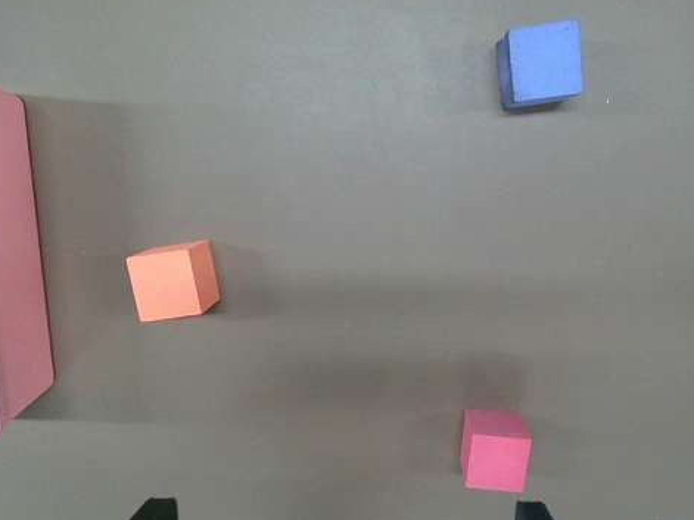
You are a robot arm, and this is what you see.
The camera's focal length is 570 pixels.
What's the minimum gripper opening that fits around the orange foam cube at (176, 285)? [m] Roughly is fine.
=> About 0.08 m
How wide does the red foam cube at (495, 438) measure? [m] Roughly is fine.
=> About 0.07 m
